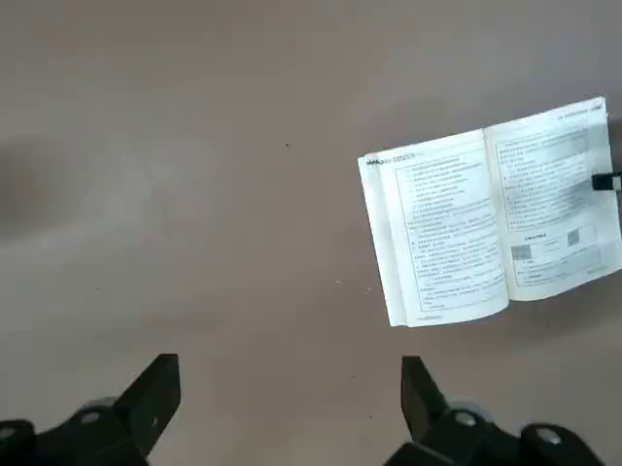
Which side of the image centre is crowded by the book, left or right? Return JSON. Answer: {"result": "right"}
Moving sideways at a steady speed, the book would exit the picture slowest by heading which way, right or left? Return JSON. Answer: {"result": "left"}
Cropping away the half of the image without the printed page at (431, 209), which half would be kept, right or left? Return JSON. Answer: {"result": "right"}
